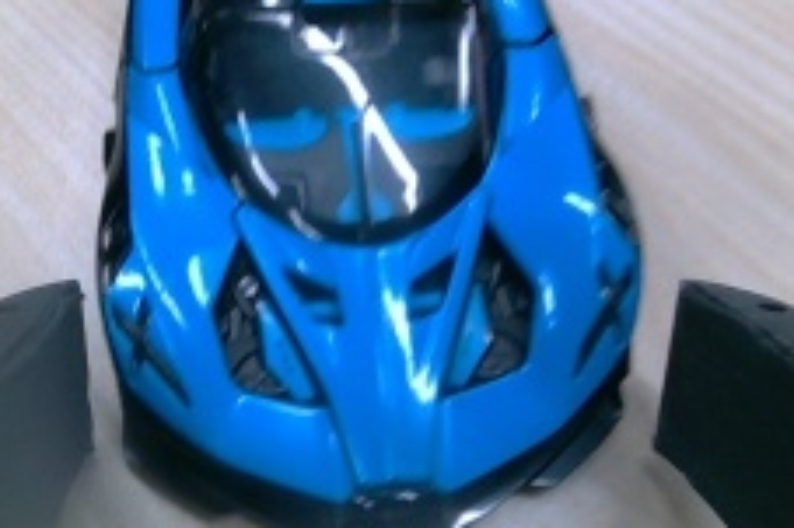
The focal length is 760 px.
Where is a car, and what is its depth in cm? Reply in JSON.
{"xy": [372, 260], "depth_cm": 9.3}
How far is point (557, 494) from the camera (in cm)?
10.1
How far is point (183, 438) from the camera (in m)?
0.09
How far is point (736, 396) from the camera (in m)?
0.07
